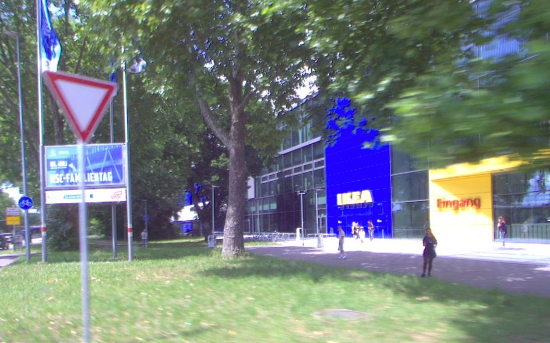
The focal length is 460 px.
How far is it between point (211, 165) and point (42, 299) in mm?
36045

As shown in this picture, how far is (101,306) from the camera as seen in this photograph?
707 centimetres

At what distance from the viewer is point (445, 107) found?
407 cm

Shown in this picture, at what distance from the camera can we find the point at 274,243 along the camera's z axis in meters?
39.0

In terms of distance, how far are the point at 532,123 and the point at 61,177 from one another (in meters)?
17.1

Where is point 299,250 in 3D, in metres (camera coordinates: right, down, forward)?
(1.65, 5.16, 31.03)

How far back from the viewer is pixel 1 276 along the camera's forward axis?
12.3m

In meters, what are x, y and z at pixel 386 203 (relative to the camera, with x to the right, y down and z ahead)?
(9.47, 2.61, 38.87)

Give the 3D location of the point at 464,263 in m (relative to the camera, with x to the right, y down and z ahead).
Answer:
(7.89, 3.70, 18.96)

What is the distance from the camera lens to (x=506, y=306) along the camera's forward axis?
7658 mm

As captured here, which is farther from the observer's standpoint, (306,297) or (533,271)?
(533,271)

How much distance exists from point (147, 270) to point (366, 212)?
31309 millimetres

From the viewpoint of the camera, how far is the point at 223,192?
4869 centimetres

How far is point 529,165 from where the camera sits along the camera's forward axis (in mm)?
3826

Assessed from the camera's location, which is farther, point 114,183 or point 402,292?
point 114,183

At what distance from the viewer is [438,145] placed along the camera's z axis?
15.6 feet

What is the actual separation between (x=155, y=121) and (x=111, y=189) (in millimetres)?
6530

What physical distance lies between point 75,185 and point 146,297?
36.8 ft

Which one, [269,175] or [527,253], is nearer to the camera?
[527,253]

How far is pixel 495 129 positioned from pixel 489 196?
96.6 ft

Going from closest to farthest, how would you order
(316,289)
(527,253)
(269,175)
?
(316,289) → (527,253) → (269,175)

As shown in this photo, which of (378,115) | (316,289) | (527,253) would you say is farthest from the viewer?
(527,253)

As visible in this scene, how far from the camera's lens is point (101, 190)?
57.3 ft
